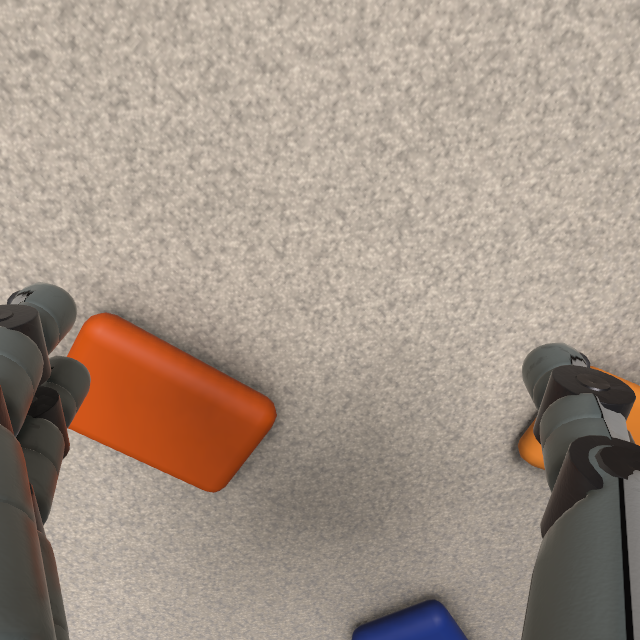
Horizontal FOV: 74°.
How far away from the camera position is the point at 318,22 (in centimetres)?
18.8

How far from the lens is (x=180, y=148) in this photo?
0.207 meters

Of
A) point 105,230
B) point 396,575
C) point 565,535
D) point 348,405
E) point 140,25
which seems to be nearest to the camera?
point 565,535

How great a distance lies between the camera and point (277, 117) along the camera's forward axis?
0.665 ft

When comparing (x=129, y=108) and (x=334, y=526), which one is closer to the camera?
(x=129, y=108)

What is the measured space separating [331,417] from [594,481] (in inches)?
8.16

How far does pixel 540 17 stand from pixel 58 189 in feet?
0.787

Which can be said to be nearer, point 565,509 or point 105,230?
point 565,509

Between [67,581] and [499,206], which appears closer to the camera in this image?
[499,206]

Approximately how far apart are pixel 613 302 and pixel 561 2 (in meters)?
0.156

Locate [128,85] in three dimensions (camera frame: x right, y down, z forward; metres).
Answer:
(-0.088, -0.107, 0.196)

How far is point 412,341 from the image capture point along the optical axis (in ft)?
0.830

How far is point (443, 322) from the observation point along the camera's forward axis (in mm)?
249

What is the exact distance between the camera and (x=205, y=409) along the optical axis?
0.787 ft

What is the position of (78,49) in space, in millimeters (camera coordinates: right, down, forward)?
(-107, -120, 190)

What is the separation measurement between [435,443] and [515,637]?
0.769 feet

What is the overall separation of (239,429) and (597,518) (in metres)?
0.204

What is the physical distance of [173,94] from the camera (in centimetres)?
19.8

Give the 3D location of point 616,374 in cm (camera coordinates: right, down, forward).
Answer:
(18.5, 3.4, 26.6)

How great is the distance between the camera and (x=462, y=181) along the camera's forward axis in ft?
0.712

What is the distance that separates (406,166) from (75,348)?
196 mm

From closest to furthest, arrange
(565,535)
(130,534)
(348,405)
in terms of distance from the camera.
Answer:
(565,535), (348,405), (130,534)

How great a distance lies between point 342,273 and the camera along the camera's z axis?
23.5 centimetres
